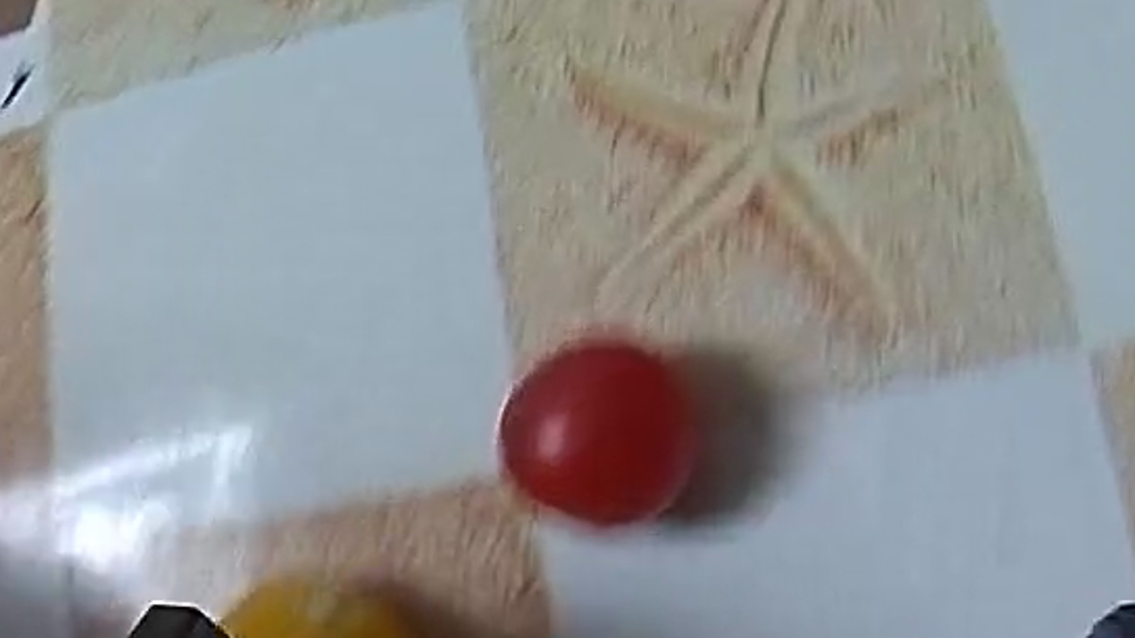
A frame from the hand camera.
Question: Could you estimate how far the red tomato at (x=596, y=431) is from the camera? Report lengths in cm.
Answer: 13.2 cm

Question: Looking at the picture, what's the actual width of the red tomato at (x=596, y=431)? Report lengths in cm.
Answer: 2.0 cm

